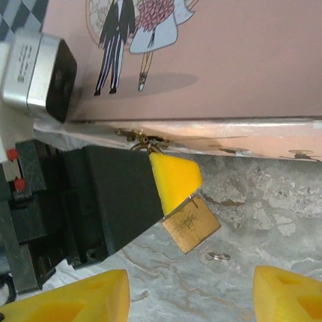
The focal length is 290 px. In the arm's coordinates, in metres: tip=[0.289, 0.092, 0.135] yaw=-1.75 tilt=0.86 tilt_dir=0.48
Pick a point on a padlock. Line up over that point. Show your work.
Padlock: at (191, 224)
Where the gripper would land: (299, 254)
Offset right in the picture ≈ -0.048 m
Offset up in the picture ≈ 0.021 m
Picture right, in the arm's axes = (cos(yaw), sin(yaw)) = (cos(-1.75), sin(-1.75)) = (-0.178, -0.984)
Picture up, in the arm's axes = (-sin(yaw), cos(yaw)) = (0.984, -0.178)
Move = offset right · picture right + offset up · picture up = -0.048 · (-0.178, -0.984) + 0.021 · (0.984, -0.178) = (0.029, 0.043) m
New position = tip + move = (0.289, 0.092) + (0.029, 0.043) = (0.318, 0.135) m
Distance to move = √(0.029² + 0.043²) = 0.052 m
Lined up already (within 0.02 m)? 0.052 ≥ 0.02, so no
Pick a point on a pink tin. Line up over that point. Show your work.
Pink tin: at (247, 59)
Where the gripper would land: (299, 254)
Offset right in the picture ≈ 0.013 m (as if seen from straight overhead; perspective puts the point's pixel left of the landing spot)
Offset up in the picture ≈ 0.088 m
Picture right, in the arm's axes = (cos(yaw), sin(yaw)) = (cos(-1.75), sin(-1.75)) = (-0.178, -0.984)
Picture up, in the arm's axes = (-sin(yaw), cos(yaw)) = (0.984, -0.178)
Move = offset right · picture right + offset up · picture up = 0.013 · (-0.178, -0.984) + 0.088 · (0.984, -0.178) = (0.084, -0.028) m
New position = tip + move = (0.289, 0.092) + (0.084, -0.028) = (0.373, 0.064) m
Distance to move = √(0.084² + (-0.028)²) = 0.089 m
Lined up already (within 0.02 m)? 0.089 ≥ 0.02, so no
